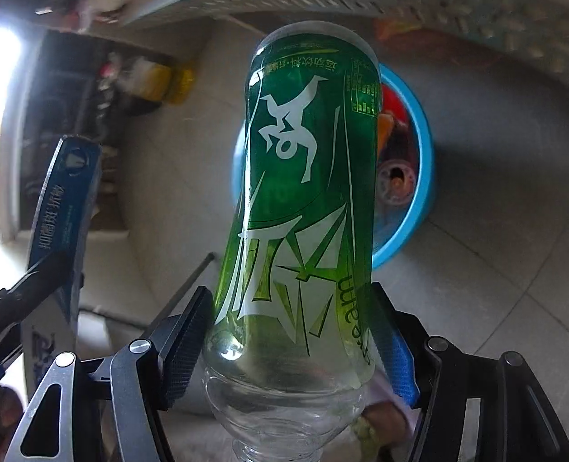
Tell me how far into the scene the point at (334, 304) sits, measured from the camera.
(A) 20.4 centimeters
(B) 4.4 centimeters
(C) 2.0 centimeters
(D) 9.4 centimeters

(D) 9.4 centimeters

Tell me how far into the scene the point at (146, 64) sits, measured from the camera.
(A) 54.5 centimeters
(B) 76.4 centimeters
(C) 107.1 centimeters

(B) 76.4 centimeters

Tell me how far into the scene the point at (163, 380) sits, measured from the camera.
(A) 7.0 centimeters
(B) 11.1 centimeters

(A) 7.0 centimeters

